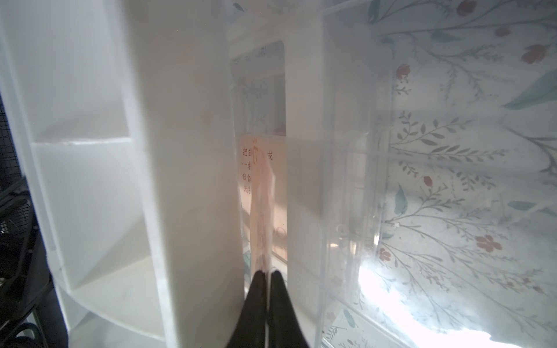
The camera sees the point at (445, 23) at a depth of 16 cm.
Subtracting the depth of the point at (454, 153) from that of the point at (395, 286) gives 5 cm.
The range from the camera to the point at (492, 119) is 15 cm.
Measured from the camera, the point at (68, 244) is 11 cm away.
The point at (393, 35) has a depth from the camera of 19 cm.
Measured from the camera, the point at (444, 279) is 19 cm away.
